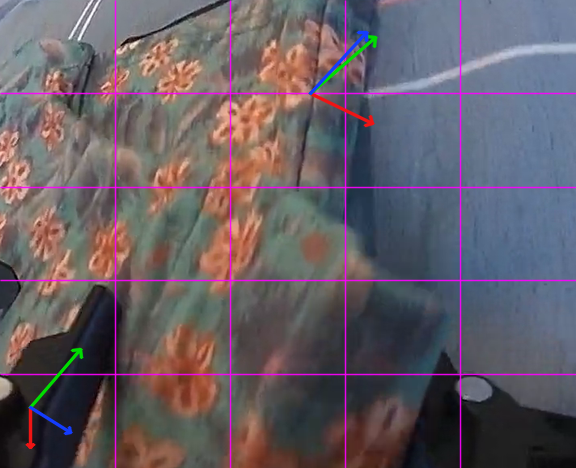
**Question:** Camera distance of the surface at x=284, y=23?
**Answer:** ~0.142 metres

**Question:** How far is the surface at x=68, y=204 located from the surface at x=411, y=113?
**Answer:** ~0.114 metres

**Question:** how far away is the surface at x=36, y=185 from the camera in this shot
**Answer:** ~0.170 metres

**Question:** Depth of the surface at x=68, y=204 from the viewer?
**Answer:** ~0.156 metres

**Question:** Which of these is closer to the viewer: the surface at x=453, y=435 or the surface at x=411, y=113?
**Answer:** The surface at x=453, y=435

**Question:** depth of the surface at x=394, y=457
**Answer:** ~0.082 metres

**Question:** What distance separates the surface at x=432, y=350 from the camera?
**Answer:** ~0.084 metres

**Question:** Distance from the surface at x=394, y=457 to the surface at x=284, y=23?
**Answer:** ~0.123 metres

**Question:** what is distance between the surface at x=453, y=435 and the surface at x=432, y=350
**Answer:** ~0.016 metres

